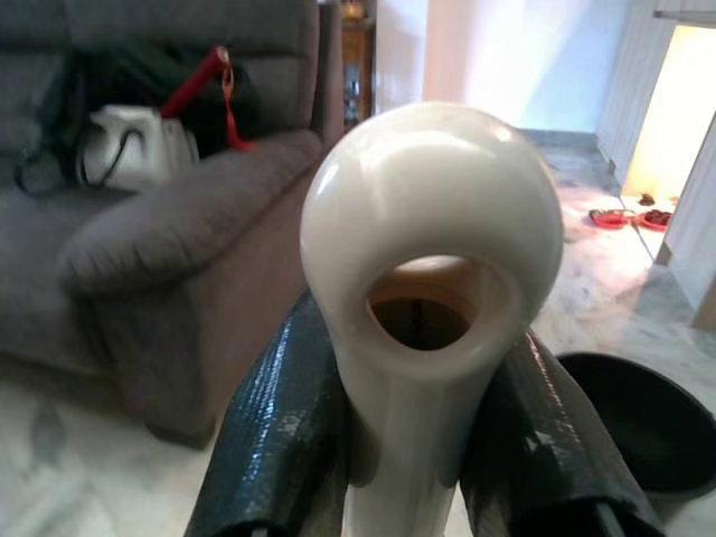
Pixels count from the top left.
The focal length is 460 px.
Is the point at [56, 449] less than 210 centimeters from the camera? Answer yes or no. Yes
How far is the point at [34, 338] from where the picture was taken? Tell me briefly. In camera coordinates, the point at [34, 338] has a depth of 85.2 centimeters.
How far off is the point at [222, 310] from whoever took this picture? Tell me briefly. The distance between the lens and the point at [222, 310] is 84.5 centimeters.
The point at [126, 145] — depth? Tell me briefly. The depth of the point at [126, 145] is 101.8 centimeters.
